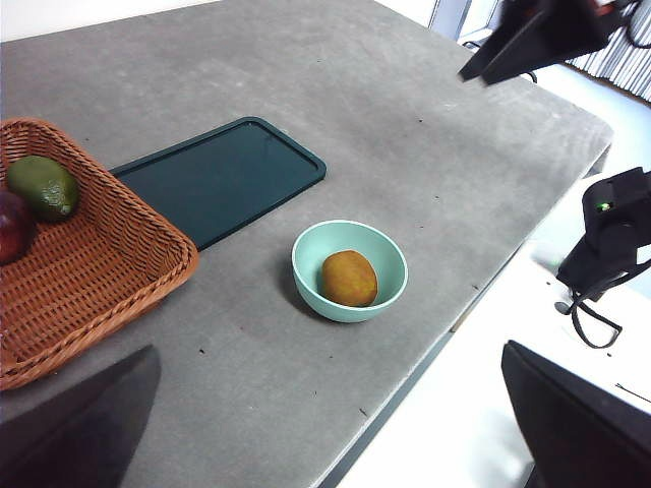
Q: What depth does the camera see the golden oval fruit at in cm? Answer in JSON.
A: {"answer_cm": 46.4}
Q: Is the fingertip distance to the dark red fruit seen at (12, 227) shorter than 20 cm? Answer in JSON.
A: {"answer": false}
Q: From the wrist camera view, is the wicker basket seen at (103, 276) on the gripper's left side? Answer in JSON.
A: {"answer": true}
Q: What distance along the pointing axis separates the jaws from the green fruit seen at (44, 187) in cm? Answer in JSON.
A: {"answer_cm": 33.6}
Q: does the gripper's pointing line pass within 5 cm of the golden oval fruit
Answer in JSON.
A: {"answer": false}
